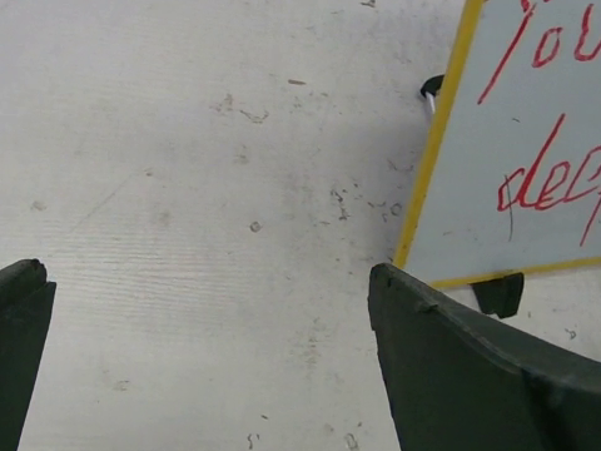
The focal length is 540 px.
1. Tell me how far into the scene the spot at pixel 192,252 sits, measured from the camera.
Roughly 33.6 cm.
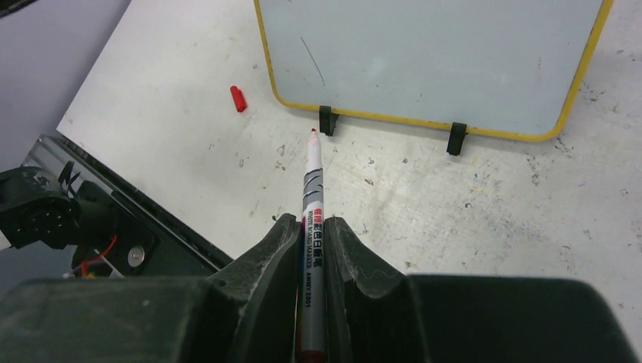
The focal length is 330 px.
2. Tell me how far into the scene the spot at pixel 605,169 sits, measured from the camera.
Roughly 28.7 cm.
